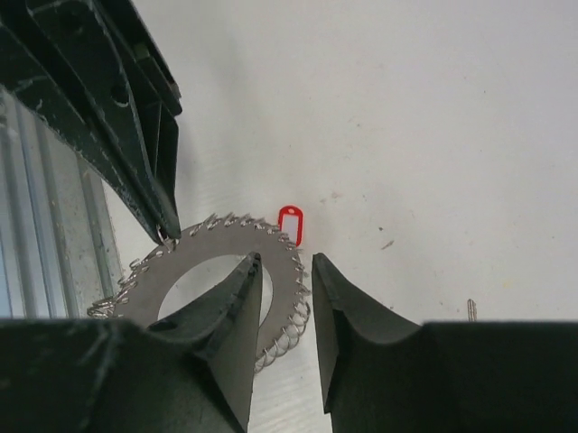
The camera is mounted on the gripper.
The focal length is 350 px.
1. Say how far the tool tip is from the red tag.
The gap from the gripper tips to the red tag is around 17.7cm.
